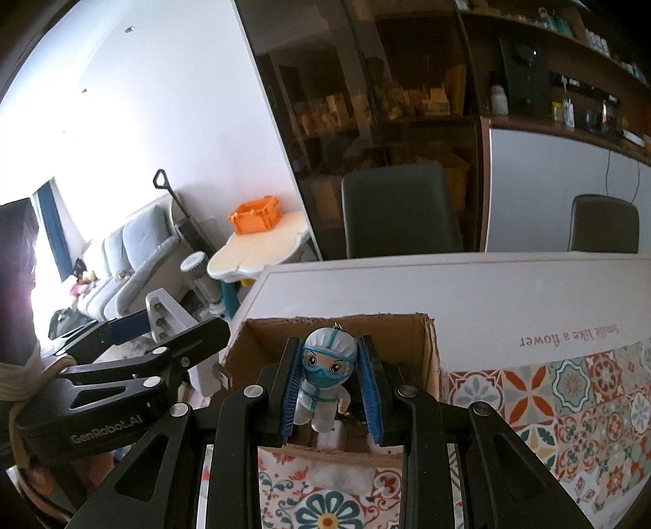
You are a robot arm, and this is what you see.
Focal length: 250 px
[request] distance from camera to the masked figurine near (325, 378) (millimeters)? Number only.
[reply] 103
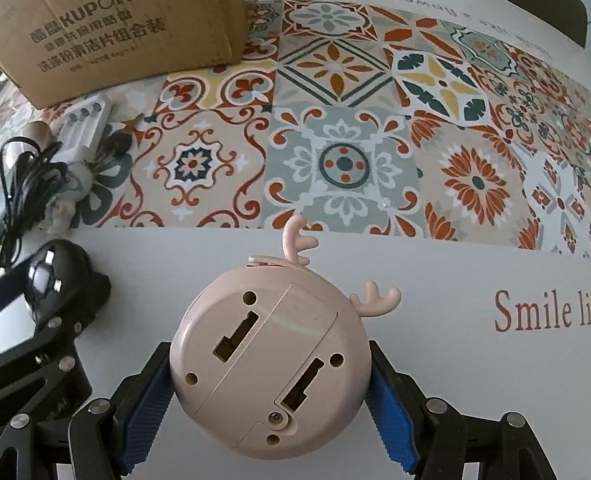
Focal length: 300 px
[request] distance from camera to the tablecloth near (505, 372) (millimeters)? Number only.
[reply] 125
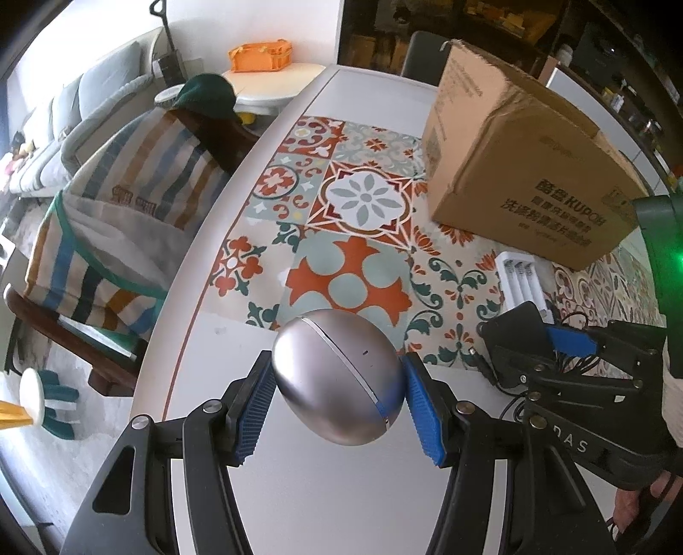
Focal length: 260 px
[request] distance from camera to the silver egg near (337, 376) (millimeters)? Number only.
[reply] 96
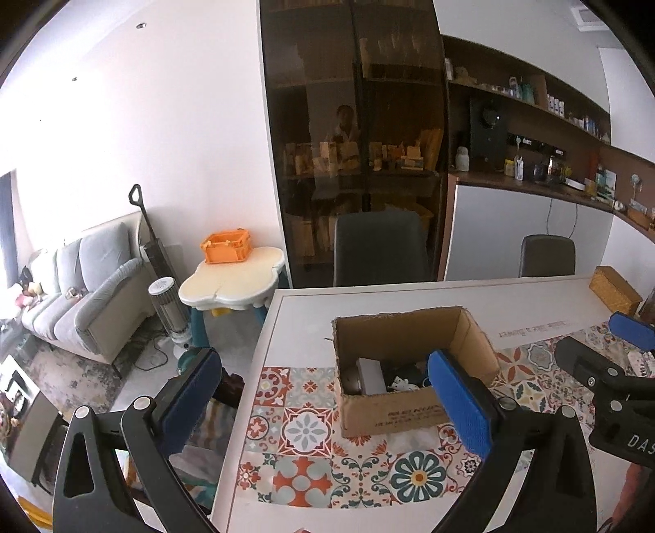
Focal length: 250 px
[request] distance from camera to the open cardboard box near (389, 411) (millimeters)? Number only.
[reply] 301
